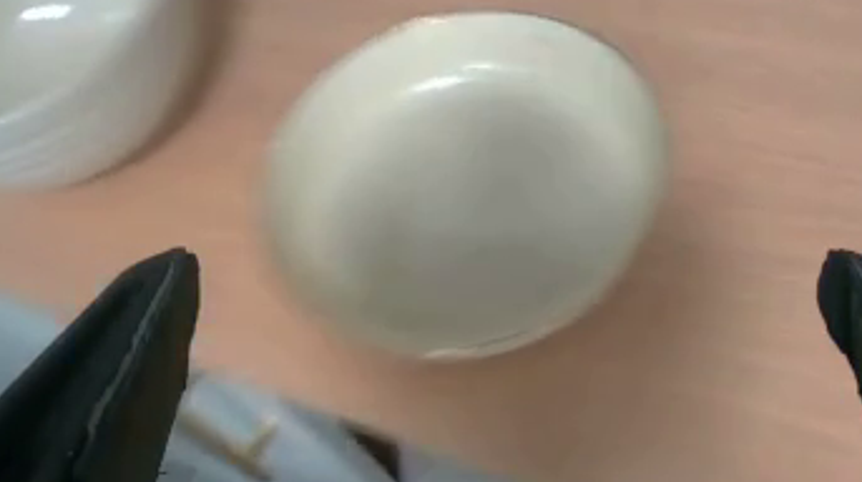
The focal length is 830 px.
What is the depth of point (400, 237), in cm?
30.1
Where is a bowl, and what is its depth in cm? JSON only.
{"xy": [471, 154], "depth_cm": 31.1}
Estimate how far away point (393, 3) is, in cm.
36.1
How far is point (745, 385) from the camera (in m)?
0.250
